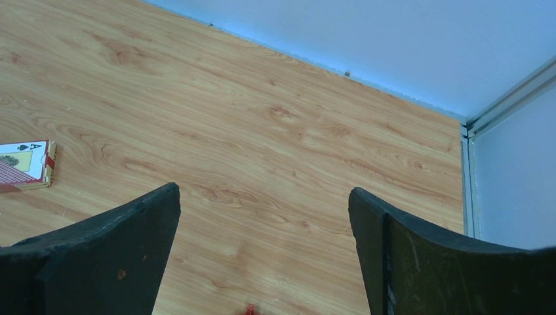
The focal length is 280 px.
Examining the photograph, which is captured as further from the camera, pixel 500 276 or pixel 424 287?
pixel 424 287

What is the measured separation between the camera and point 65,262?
69 mm

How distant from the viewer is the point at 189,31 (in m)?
0.577

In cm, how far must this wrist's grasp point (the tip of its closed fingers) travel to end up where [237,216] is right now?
27.7

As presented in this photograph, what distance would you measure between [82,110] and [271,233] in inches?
14.16

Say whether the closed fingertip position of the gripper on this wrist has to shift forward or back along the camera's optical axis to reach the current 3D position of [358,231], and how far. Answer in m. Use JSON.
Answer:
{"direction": "back", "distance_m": 0.018}

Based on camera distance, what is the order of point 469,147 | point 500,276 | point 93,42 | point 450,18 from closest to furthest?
point 500,276
point 450,18
point 93,42
point 469,147

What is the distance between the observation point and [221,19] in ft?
1.954

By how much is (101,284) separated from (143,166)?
37.1 centimetres

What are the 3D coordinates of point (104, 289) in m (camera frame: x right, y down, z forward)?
(-0.051, 0.040, 0.084)

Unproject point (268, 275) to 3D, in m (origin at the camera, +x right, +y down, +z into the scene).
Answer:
(-0.009, 0.163, 0.381)

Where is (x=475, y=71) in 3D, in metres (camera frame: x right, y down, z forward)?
(0.378, -0.159, 0.525)

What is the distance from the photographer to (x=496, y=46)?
48.0 cm

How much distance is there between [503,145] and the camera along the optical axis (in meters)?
0.533

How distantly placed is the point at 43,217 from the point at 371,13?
1.951 feet

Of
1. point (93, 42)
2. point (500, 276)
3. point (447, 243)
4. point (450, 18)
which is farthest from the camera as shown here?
point (93, 42)

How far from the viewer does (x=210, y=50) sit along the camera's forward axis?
562mm

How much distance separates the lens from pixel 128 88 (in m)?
0.485

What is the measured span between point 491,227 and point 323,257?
0.328 meters

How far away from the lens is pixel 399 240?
0.087m

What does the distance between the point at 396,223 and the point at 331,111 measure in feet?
1.539

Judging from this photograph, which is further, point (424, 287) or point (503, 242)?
point (503, 242)

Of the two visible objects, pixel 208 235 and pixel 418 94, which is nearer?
pixel 208 235

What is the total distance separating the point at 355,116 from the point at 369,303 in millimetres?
466

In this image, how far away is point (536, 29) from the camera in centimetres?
44.2

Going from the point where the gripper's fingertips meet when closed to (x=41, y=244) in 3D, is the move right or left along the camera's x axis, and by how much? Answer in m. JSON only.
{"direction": "left", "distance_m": 0.054}

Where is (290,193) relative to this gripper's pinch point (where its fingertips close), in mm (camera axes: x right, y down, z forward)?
(30, 41, 296)
